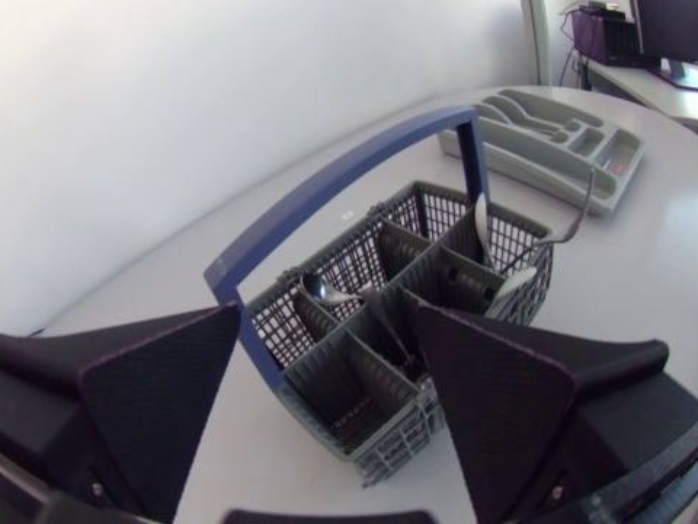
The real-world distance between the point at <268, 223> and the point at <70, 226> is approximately 621mm.
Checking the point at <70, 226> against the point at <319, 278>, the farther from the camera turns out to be the point at <70, 226>.
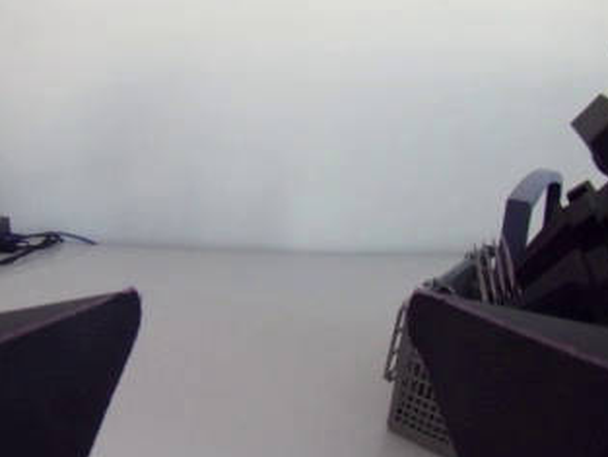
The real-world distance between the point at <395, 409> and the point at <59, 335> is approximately 317mm.
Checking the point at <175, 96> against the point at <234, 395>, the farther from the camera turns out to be the point at <175, 96>.
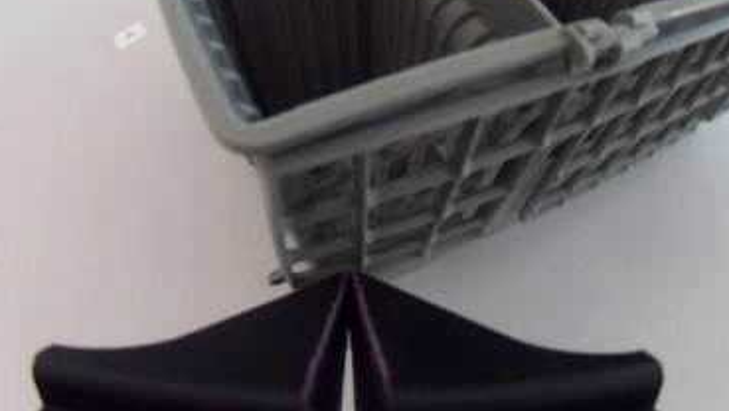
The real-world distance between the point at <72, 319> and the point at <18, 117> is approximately 127mm.
